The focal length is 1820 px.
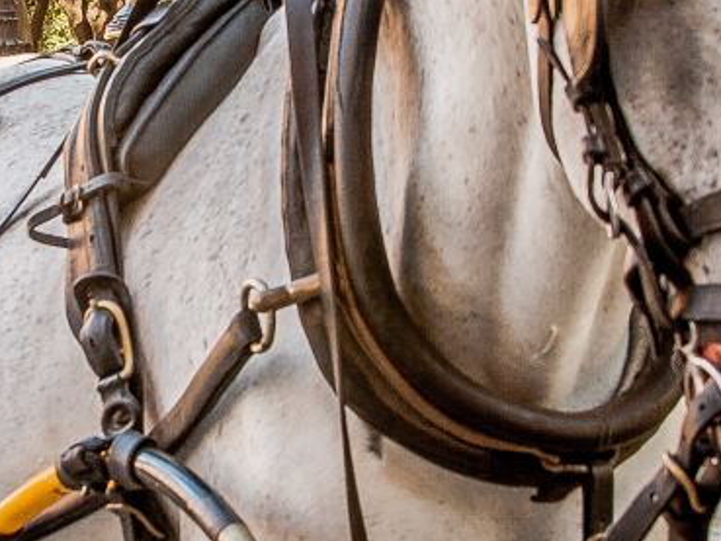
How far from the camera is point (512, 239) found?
193 cm

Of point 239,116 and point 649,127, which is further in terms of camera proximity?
point 239,116

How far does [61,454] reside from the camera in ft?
8.13

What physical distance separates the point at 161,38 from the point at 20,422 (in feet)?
2.03

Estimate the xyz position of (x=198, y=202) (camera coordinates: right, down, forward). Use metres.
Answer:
(-0.21, -0.09, 2.35)

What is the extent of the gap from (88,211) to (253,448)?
1.57 ft

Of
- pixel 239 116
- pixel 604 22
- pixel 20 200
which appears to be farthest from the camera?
pixel 20 200

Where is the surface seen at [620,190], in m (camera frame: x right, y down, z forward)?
(0.22, -0.07, 1.57)

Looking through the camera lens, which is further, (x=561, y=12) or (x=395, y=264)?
(x=395, y=264)

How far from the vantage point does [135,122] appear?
2457 millimetres

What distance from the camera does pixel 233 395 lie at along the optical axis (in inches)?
84.6

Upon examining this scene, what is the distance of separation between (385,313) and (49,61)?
210 centimetres

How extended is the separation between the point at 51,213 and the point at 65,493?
1.37ft

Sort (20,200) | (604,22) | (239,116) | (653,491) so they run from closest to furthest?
1. (604,22)
2. (653,491)
3. (239,116)
4. (20,200)

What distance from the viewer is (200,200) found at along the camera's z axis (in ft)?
7.70

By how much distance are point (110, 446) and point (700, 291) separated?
38.1 inches

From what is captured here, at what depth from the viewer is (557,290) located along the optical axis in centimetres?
192

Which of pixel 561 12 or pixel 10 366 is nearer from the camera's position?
pixel 561 12

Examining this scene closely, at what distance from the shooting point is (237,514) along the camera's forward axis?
6.96 feet

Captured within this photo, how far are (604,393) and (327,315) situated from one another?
13.2 inches

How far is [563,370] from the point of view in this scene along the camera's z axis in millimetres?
2011

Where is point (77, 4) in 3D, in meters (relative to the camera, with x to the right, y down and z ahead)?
(-2.57, -2.42, 16.31)

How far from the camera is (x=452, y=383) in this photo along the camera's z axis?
1.94m
